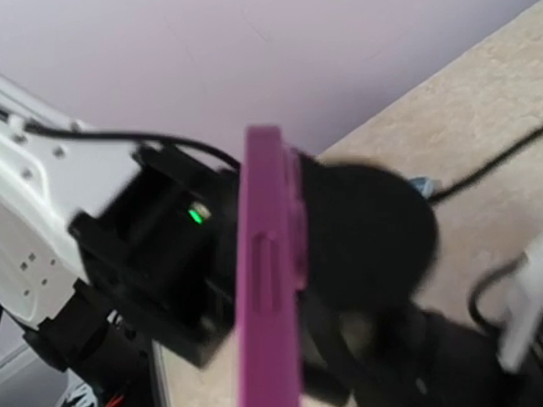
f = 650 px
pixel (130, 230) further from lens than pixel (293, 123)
no

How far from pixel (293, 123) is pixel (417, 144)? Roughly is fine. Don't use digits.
nineteen centimetres

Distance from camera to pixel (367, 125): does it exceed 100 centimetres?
no

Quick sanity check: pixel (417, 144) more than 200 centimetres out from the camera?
no

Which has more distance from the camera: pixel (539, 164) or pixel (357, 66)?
pixel (357, 66)

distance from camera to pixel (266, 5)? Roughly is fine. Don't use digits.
seventy-six centimetres

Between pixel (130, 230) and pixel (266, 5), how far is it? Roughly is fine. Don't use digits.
fifty-four centimetres

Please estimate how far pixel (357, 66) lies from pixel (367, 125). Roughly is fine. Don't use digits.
nine centimetres

